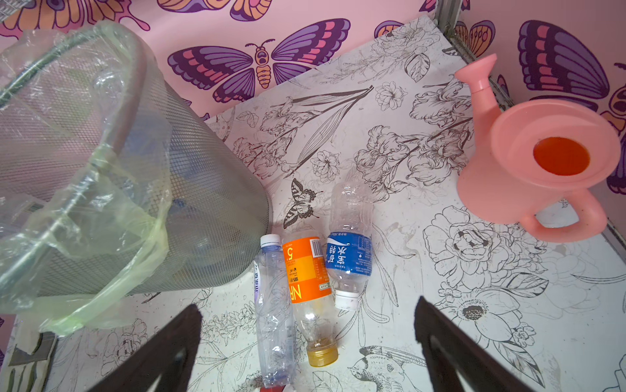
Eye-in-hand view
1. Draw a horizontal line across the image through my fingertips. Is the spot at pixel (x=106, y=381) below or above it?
below
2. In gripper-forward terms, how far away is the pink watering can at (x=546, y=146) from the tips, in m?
around 0.153 metres
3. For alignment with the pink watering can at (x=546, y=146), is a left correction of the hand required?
no
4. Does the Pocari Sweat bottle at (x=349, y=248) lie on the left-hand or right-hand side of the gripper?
right
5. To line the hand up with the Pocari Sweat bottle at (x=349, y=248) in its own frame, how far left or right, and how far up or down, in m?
right: 0.053 metres; down: 0.103 metres
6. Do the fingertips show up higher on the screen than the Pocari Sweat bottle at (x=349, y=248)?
no
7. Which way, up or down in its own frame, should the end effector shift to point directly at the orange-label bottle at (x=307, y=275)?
down
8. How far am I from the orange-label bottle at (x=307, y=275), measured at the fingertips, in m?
around 0.211 metres
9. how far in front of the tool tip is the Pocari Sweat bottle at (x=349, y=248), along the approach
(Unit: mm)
around 166 millimetres
